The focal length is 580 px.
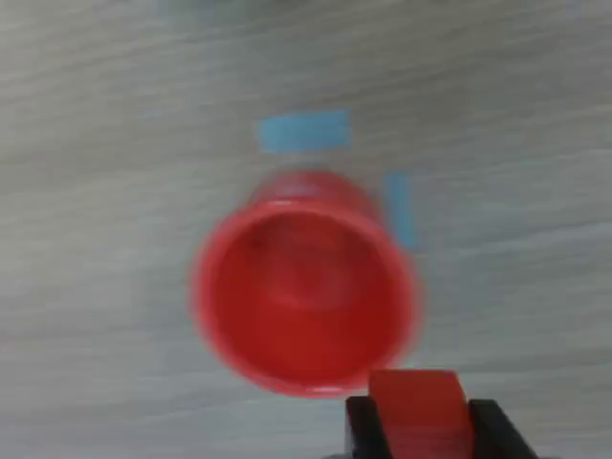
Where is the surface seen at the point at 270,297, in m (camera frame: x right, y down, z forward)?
(-0.018, 0.035, 0.304)

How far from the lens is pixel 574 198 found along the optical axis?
293mm

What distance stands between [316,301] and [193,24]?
15.1 centimetres

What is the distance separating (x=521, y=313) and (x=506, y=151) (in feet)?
0.302

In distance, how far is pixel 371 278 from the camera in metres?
0.302

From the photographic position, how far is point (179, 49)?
28.0 centimetres

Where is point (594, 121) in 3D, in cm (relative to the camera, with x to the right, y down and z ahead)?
(13.6, -5.2, 27.8)

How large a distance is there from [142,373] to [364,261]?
156 millimetres

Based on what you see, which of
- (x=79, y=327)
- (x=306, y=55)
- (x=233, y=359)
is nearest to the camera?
(x=233, y=359)

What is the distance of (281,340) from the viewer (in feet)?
0.927

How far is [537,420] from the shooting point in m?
0.346

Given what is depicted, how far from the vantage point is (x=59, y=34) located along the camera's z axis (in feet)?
0.926

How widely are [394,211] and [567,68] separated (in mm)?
103

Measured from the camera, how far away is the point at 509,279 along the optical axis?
313 mm

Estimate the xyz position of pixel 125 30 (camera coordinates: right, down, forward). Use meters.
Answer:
(-0.085, -0.095, 0.279)

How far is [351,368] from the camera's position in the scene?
264 millimetres

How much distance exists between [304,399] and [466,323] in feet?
0.350

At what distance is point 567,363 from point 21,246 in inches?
12.24

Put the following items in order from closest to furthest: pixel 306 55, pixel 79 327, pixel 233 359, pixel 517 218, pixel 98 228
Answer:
pixel 233 359 → pixel 306 55 → pixel 517 218 → pixel 98 228 → pixel 79 327

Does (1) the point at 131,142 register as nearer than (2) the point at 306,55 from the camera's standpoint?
No

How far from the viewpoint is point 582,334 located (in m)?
0.322

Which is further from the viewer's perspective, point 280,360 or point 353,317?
point 353,317
